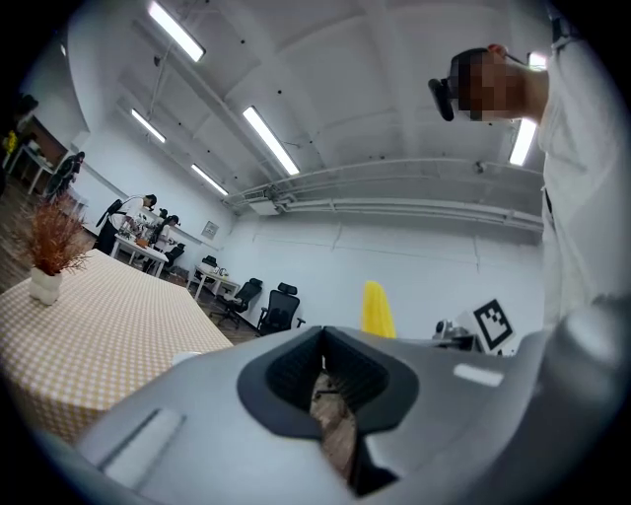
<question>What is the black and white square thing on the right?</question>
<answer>A printed fiducial marker</answer>
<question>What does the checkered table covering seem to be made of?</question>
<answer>It seems to be made of fabric.</answer>
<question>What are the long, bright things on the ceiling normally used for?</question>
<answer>They are used to light the room.</answer>
<question>Which is the more distant of the spot seen at (x=375, y=310) and the point at (x=418, y=287)?</question>
<answer>point at (x=418, y=287)</answer>
